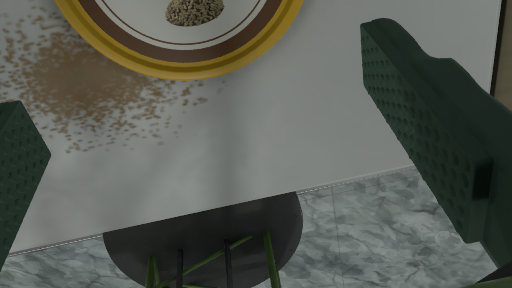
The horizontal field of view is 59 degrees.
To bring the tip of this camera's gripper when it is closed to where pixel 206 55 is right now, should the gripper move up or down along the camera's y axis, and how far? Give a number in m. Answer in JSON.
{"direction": "up", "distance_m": 0.026}

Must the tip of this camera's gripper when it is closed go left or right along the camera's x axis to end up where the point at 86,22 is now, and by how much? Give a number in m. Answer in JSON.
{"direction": "left", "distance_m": 0.057}

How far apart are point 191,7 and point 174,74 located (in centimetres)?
3.4

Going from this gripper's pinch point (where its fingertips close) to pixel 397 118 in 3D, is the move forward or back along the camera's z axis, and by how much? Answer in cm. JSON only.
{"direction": "back", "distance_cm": 2.6}

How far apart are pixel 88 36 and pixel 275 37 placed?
0.280ft

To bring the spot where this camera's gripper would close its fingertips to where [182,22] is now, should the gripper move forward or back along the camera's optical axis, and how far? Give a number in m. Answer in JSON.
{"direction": "forward", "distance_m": 0.064}

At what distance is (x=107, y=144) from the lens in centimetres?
25.0

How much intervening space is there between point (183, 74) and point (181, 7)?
1.27 inches

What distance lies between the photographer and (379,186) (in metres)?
1.451

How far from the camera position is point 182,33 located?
0.693ft

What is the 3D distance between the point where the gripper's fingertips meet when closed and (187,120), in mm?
105

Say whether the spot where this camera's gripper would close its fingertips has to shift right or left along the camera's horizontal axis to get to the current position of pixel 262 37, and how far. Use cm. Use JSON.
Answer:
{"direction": "right", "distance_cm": 2.1}

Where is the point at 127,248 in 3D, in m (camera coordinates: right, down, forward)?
(-0.317, 0.258, 1.125)

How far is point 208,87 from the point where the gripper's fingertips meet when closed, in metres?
0.094

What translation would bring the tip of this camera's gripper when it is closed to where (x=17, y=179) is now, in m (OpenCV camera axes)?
(-0.049, 0.026, -0.016)

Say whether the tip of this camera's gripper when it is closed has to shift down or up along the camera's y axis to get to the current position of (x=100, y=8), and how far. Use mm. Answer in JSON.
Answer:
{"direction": "up", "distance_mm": 43}

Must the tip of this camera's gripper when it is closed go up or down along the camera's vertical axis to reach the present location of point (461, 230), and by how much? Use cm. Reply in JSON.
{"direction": "down", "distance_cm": 3.4}

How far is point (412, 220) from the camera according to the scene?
155.7 centimetres

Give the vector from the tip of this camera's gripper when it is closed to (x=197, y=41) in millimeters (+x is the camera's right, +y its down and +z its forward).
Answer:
(-9, -32, 70)

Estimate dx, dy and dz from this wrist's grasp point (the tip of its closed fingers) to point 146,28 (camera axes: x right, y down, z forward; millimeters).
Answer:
(-32, -36, 64)
